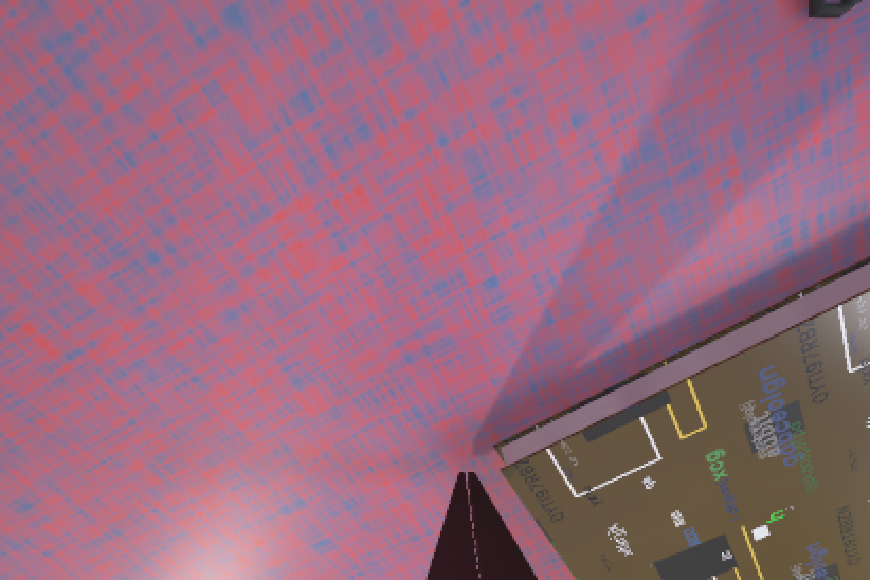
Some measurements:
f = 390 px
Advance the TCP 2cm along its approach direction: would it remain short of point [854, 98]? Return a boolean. False
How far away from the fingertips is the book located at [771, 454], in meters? Estimated at 0.104m.
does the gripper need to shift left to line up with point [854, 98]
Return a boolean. False
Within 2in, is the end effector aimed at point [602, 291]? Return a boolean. False
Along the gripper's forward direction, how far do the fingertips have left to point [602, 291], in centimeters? Around 0.7cm to go.
